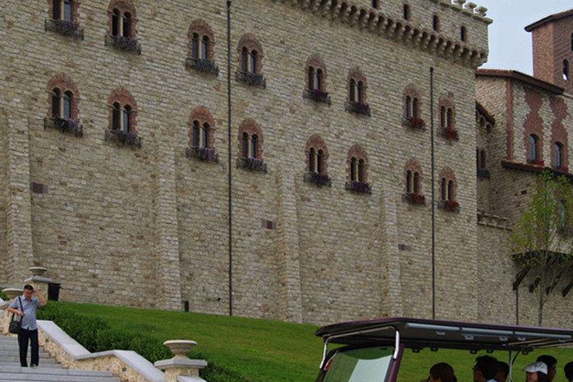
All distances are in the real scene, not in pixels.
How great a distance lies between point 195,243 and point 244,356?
48.8 ft

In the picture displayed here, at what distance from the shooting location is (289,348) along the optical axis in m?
23.9

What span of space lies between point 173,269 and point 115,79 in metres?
7.26

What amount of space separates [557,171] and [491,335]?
4072 centimetres

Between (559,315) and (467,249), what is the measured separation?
7.32 metres

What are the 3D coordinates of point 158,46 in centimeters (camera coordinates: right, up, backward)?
(-483, 544, -3565)

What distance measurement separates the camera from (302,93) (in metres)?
39.7

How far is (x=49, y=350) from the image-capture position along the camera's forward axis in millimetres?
19130

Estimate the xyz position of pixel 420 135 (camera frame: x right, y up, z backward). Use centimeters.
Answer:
(626, 258, -4412)

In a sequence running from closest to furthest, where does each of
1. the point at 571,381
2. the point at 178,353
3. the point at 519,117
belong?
the point at 571,381 → the point at 178,353 → the point at 519,117

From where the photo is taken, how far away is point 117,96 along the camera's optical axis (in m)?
34.1

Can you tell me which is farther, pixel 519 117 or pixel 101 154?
pixel 519 117

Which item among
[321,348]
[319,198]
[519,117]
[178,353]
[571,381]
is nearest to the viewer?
[571,381]

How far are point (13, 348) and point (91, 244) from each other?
13.0 metres

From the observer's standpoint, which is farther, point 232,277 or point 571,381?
point 232,277

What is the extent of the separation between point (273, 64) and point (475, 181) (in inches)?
500

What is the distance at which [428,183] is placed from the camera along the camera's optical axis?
144ft

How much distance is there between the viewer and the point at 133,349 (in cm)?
1803

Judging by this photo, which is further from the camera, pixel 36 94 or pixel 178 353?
pixel 36 94

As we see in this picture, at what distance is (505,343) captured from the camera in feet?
35.8

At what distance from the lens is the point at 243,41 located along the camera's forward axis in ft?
125

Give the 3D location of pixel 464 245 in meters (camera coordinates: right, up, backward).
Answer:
(8.39, -2.59, -44.32)

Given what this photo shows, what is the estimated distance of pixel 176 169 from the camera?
35029 millimetres
